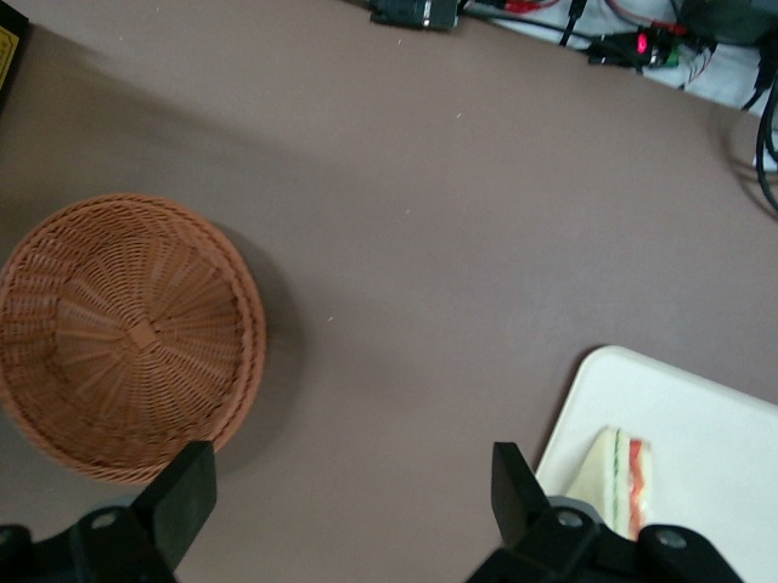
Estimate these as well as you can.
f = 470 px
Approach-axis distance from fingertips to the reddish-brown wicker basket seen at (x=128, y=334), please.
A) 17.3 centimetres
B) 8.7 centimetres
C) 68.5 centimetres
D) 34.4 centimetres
D
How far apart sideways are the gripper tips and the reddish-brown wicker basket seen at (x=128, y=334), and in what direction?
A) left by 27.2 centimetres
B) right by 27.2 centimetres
A
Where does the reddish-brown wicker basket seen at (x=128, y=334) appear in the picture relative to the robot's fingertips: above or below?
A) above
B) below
A
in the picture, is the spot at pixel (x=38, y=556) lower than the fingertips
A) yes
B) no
A
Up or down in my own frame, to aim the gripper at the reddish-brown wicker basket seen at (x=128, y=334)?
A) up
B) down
B
